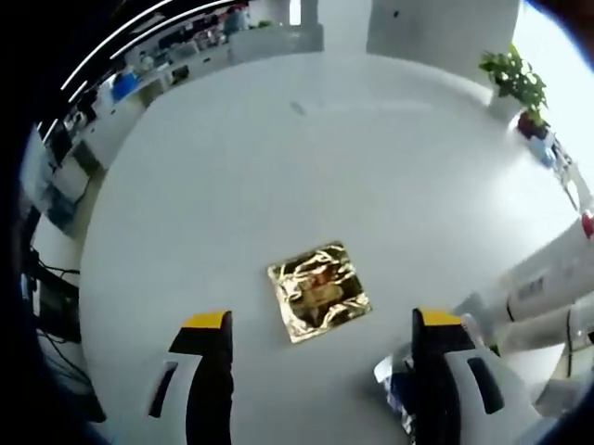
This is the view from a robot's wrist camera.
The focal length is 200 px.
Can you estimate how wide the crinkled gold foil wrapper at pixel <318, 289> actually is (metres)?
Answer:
About 0.061 m
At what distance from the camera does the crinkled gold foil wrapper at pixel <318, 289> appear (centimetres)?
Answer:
About 14.0 cm
